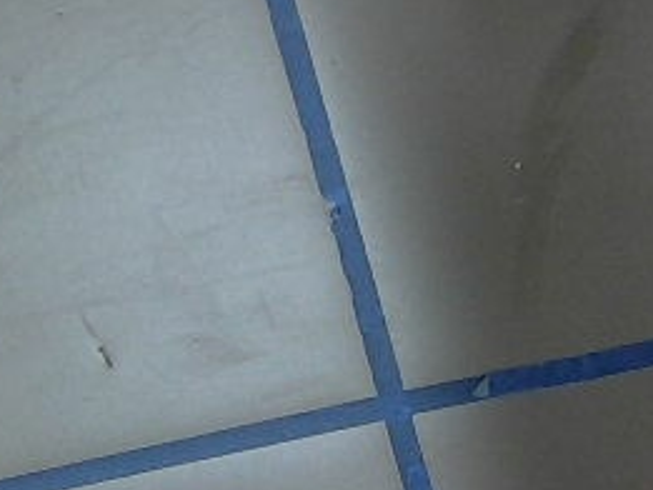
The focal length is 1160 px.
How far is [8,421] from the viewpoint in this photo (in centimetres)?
45.3

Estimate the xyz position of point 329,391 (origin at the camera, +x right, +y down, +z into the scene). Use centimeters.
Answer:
(0.1, 5.5, 44.4)

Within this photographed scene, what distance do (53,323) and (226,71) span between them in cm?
11.9

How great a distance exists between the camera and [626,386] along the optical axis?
0.437 m

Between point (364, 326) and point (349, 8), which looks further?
point (364, 326)

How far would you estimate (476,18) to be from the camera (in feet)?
1.312

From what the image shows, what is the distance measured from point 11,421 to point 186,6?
0.581ft

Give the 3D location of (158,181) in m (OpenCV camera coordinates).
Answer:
(-0.061, -0.023, 0.422)

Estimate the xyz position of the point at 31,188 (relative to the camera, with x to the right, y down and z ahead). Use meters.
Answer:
(-0.110, -0.021, 0.425)

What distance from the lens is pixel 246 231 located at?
0.426m

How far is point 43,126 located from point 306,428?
15.1 cm

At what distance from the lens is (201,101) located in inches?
16.24

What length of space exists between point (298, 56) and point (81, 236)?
0.349 ft

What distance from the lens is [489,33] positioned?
1.317ft

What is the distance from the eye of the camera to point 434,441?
44.8 centimetres

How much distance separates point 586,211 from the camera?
1.373ft

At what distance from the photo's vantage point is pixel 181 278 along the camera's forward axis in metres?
0.433

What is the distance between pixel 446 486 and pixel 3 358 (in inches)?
6.91

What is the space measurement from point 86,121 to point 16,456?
0.139 m

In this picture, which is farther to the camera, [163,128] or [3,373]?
[3,373]
